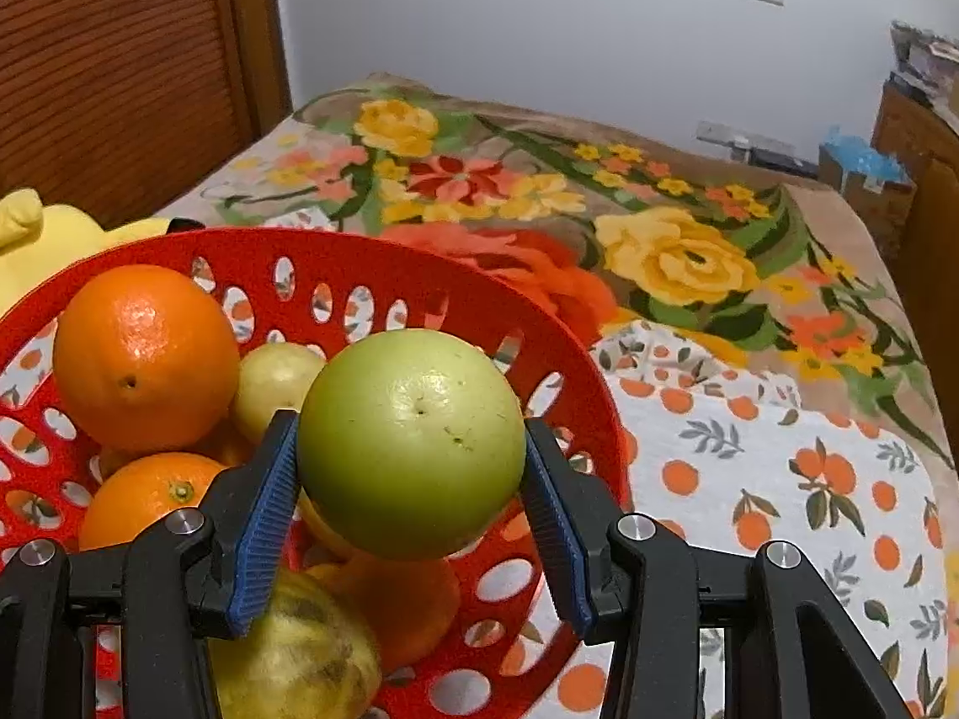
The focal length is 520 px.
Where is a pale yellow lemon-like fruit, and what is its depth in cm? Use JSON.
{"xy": [276, 376], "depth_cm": 20.4}
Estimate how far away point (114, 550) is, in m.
0.070
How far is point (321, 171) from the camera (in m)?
1.026
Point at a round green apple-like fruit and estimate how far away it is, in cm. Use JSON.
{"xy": [415, 444], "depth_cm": 8.7}
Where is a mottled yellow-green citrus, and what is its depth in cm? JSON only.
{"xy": [297, 675], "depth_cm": 8.3}
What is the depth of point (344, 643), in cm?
9.5
